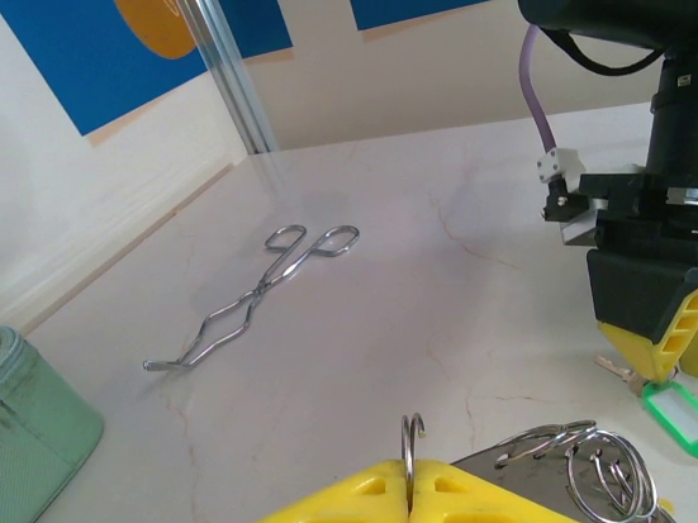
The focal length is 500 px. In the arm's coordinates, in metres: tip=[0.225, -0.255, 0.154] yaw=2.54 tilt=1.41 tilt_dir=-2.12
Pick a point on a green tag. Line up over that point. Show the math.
Green tag: at (677, 410)
Where the gripper would land: below the image
Error right in the image ≈ 0.102 m
Error up in the image ≈ 0.117 m
Image right, in the arm's axes = (cos(yaw), sin(yaw)) = (cos(2.54), sin(2.54)) = (-0.824, 0.566)
Image up, in the arm's axes = (-sin(yaw), cos(yaw)) = (-0.566, -0.824)
Move = error right × image right + error up × image up = 0.102 × (-0.824, 0.566) + 0.117 × (-0.566, -0.824) = (-0.150, -0.039) m
New position = tip + move = (0.225, -0.255) + (-0.150, -0.039) = (0.075, -0.294) m
Distance to move = √((-0.150)² + (-0.039)²) = 0.155 m
Lined up to begin with (within 0.02 m)? 0.155 ≥ 0.02, so no
